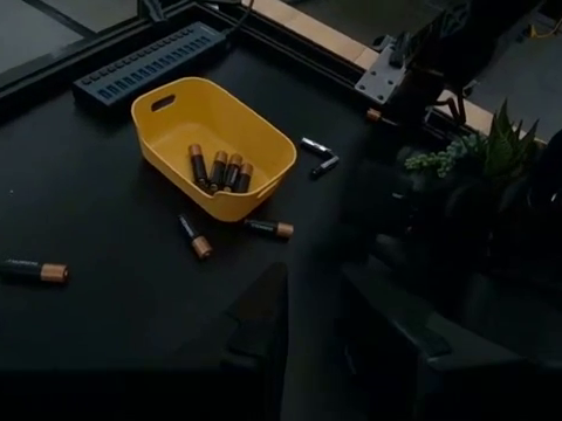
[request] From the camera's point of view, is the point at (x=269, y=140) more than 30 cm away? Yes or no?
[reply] Yes
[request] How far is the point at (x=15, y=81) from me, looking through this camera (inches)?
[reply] 15.6 in
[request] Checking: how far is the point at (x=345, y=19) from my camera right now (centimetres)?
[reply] 269.7 cm
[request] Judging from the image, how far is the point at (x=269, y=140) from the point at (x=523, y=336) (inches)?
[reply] 13.2 in
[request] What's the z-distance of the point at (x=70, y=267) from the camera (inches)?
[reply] 12.4 in
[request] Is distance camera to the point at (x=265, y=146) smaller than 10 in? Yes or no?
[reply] No
